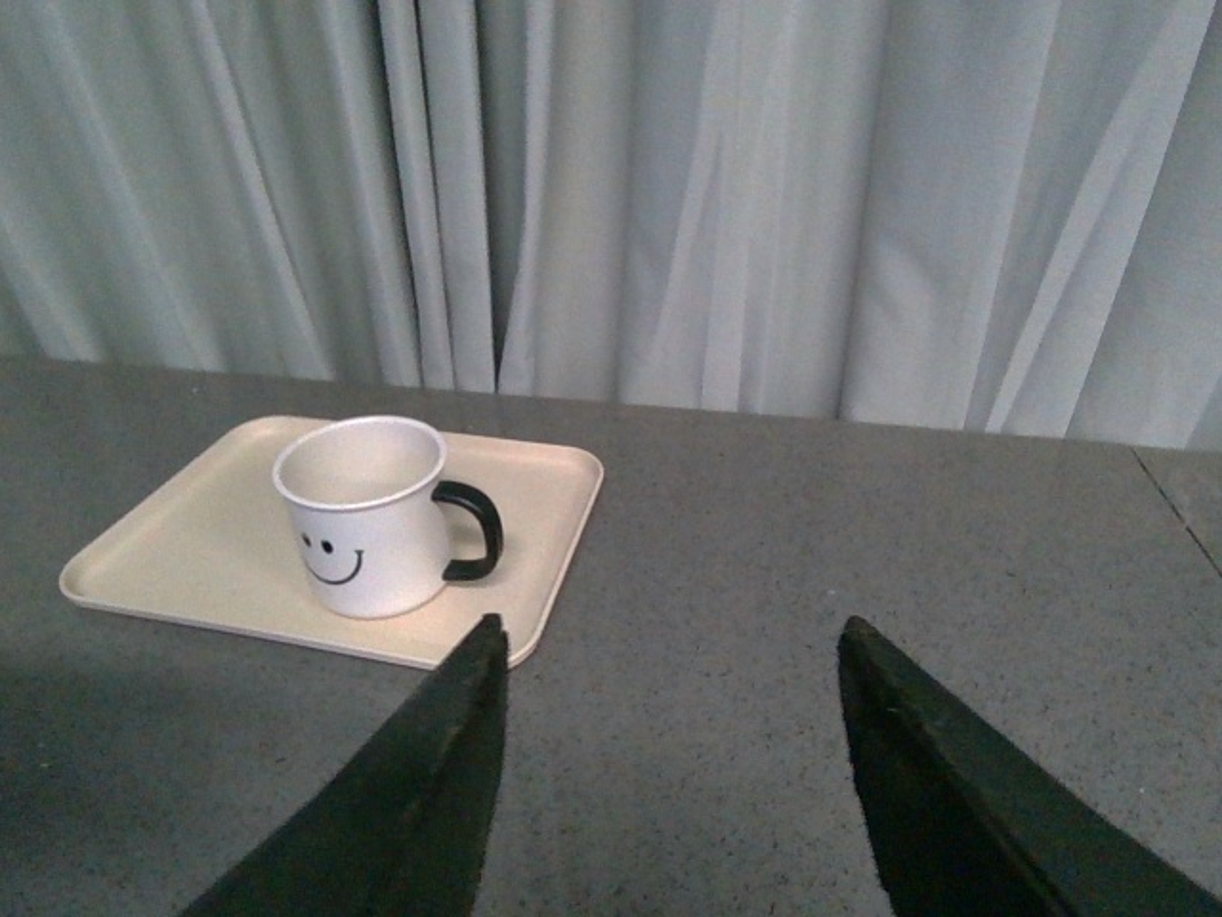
The width across the mug works out to 93 millimetres.
The mug appears at a camera distance of 409 millimetres.
